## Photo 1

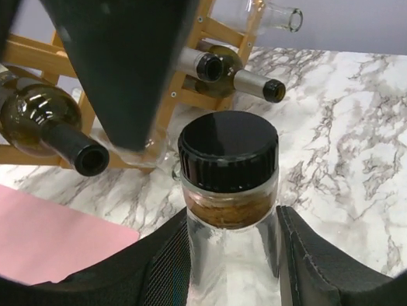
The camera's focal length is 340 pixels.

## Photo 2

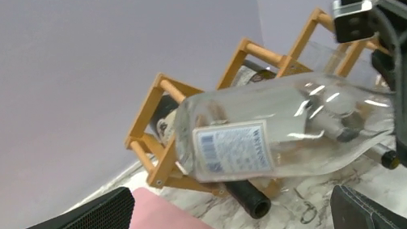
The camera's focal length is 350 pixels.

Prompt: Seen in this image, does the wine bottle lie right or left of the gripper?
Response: right

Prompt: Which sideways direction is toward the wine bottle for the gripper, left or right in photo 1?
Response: left

